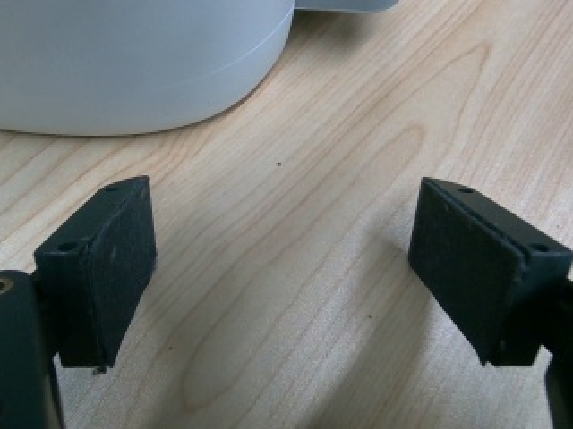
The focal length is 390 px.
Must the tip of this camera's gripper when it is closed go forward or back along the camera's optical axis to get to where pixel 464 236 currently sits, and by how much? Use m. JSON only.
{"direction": "back", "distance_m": 0.033}

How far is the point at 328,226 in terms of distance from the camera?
0.360 ft

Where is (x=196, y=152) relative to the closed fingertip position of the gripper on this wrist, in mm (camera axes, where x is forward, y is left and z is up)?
(9, 24, 14)

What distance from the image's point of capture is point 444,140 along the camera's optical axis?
0.414 feet

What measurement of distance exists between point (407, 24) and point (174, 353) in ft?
0.46

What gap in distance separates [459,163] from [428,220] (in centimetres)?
4.5

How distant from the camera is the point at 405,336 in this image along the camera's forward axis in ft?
0.32

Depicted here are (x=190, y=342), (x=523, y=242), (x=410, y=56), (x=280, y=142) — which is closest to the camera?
(x=523, y=242)

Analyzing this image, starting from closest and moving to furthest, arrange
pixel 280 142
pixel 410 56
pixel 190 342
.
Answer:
pixel 190 342, pixel 280 142, pixel 410 56

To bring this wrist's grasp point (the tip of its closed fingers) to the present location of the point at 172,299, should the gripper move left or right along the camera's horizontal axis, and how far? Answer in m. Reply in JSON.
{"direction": "left", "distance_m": 0.026}

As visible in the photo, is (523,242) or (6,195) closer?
(523,242)

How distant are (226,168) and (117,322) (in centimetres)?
5.8

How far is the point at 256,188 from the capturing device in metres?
0.11

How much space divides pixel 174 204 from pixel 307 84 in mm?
61

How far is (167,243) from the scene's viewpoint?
10.3cm

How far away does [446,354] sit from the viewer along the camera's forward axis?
0.10 metres

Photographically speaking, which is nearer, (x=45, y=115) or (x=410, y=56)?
(x=45, y=115)

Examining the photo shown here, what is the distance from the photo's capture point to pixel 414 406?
0.300ft

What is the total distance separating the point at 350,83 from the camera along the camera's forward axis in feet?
0.44

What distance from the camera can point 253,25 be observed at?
0.10m

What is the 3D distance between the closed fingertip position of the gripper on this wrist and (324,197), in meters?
0.01

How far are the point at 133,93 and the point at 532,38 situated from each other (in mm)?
144

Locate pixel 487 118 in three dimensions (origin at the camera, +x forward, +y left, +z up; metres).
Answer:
(0.131, -0.065, 0.031)

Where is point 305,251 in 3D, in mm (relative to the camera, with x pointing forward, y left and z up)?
(106, -5, -10)

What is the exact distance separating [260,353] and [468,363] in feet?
0.17

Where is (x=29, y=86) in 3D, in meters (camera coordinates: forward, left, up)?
(0.094, 0.066, 0.033)
